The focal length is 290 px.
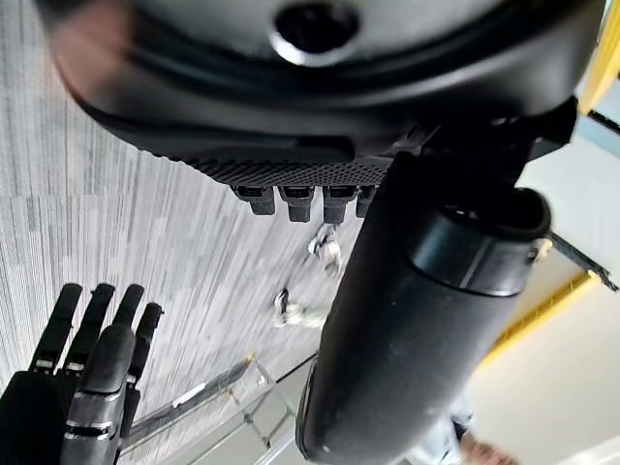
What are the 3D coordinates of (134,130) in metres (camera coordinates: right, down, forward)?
(-0.036, -0.022, 0.056)

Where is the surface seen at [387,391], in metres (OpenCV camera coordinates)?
(0.014, 0.032, 0.063)

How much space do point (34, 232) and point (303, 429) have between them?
821 mm

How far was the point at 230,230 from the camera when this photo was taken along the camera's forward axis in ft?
3.441

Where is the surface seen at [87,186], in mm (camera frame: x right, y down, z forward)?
(-517, -127, 640)

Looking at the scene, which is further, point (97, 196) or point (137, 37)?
point (97, 196)

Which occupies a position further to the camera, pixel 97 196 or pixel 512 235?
pixel 97 196

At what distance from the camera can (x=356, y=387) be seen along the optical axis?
2.55 inches

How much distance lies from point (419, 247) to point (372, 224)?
0.036ft

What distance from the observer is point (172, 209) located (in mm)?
828

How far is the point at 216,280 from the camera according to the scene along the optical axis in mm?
1203

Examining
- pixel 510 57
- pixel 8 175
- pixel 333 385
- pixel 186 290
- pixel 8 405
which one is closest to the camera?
pixel 510 57

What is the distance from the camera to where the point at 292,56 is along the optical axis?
0.045m

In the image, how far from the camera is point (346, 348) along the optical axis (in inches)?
2.51

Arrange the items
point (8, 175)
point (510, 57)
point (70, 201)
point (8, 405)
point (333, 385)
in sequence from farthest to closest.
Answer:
point (70, 201) → point (8, 175) → point (8, 405) → point (333, 385) → point (510, 57)

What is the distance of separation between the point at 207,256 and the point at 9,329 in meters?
0.531

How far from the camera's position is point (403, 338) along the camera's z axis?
56 millimetres

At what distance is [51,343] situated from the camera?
227 mm

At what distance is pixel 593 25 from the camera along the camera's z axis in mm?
39

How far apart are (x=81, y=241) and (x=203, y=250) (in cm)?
36.1

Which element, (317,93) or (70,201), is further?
(70,201)

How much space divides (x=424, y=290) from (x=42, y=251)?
89.3 centimetres

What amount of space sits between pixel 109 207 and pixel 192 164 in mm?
795
